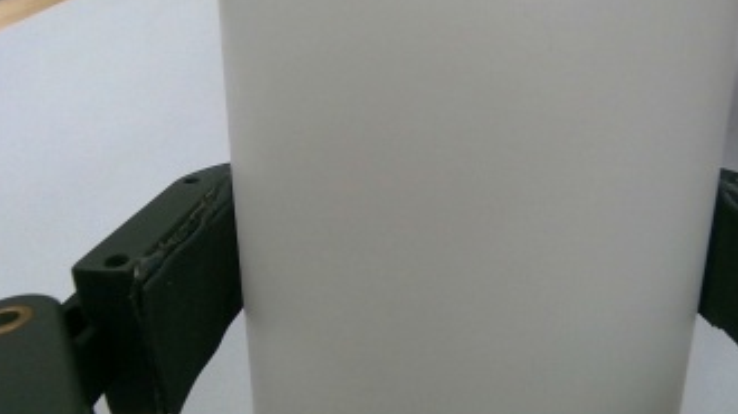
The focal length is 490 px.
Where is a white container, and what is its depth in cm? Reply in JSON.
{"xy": [479, 57], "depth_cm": 5.4}
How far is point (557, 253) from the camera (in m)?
0.06
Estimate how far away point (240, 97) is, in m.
0.07
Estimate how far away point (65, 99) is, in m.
0.26
